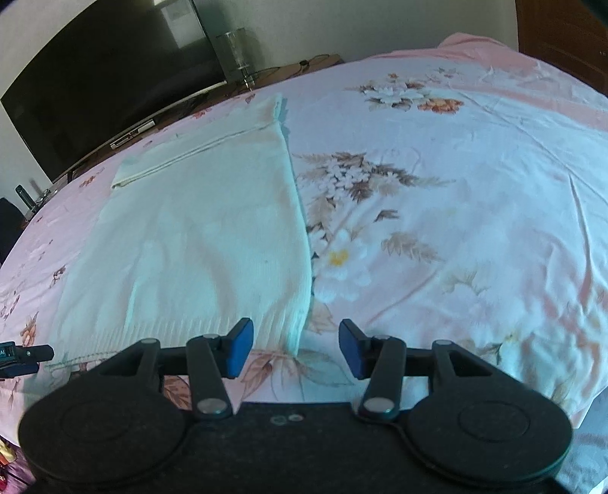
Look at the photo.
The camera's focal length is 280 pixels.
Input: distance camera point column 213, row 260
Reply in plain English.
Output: Maybe 0.265 m.
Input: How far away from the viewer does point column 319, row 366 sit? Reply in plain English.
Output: The depth is 0.176 m.
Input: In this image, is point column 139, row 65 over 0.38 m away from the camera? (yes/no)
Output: Yes.
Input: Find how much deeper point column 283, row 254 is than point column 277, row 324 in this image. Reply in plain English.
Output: It's 0.044 m farther away.
